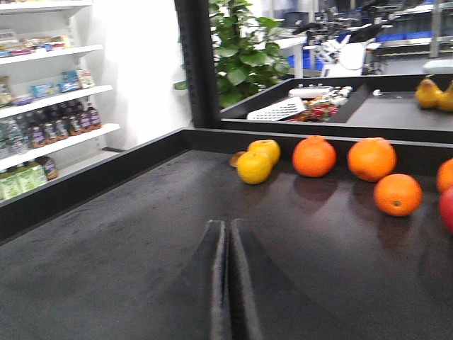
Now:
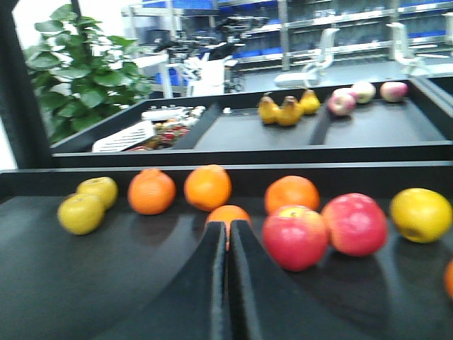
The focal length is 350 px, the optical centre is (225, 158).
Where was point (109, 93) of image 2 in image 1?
[250, 72]
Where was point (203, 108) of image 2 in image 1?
[350, 89]
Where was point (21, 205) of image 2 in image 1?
[197, 157]
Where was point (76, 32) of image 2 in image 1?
[228, 15]
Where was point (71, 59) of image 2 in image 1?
[221, 40]
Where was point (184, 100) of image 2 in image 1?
[332, 80]
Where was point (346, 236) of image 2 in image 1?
out of view
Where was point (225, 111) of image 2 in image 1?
[374, 93]
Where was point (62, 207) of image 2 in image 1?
[240, 159]
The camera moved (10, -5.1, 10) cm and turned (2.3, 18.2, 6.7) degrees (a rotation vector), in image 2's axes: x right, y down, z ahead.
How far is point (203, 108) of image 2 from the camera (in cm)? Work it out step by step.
Match in image 1: (350, 89)
Lens distortion: small
Corrected for the turn = (350, 89) rotated by (-2.3, -18.2, -6.7) degrees = (226, 100)
Parallax in x = 226 - 203 = 23 px
Pixels from centre = 226 - 225 = 1 px
Depth = (focal length * move right - pixels from centre * move ahead) / parallax = (350 * 10 - 1 * 10) / 23 = (3500 - 10) / 23 = 3490 / 23 = 151.7 cm
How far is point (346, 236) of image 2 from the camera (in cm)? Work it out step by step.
Match in image 1: out of view, so can't triangulate
Estimated depth: about 50.8 cm
